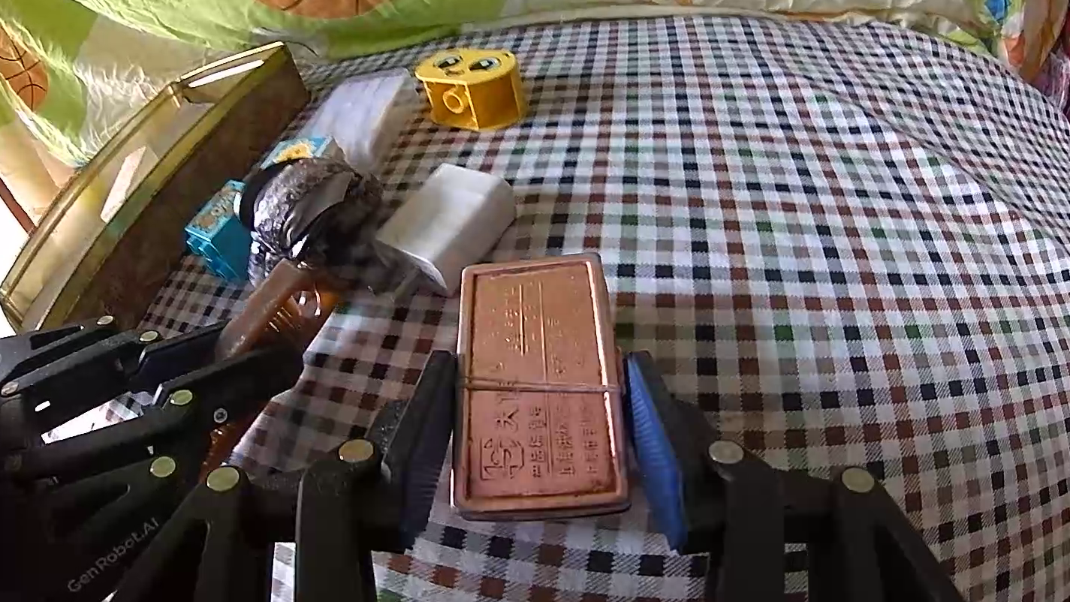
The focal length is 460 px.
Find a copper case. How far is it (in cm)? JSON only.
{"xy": [538, 443], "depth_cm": 10.0}
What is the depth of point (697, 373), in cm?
13.1
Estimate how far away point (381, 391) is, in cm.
14.4
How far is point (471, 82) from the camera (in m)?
0.220
